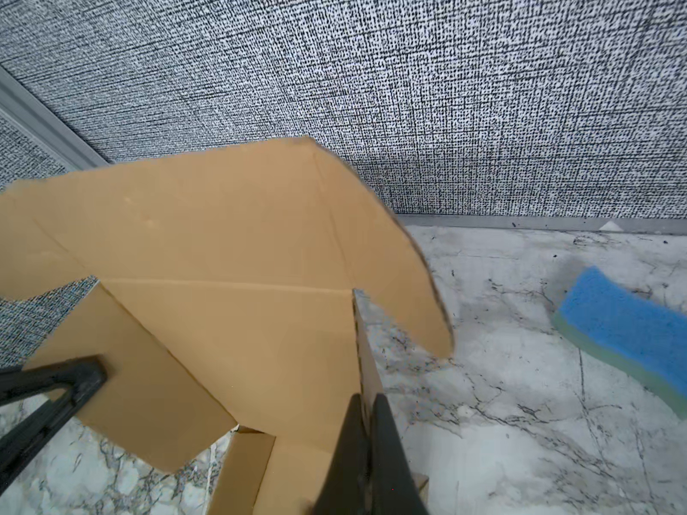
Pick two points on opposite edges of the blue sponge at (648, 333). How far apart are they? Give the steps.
Real span ≈ 6.0 cm
Endpoints: (625, 371), (665, 308)
Apparent span = √((665 − 625)² + (371 − 308)²) = 75 px
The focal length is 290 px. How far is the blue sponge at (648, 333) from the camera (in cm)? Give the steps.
Depth = focal length × real span / apparent span = 290 × 6.0 / 75 = 23.2 cm
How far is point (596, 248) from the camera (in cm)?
31.8
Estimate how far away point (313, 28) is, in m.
0.29
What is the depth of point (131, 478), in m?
0.30
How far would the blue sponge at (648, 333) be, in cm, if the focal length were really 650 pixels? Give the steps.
Depth = focal length × real span / apparent span = 650 × 6.0 / 75 = 52.0 cm
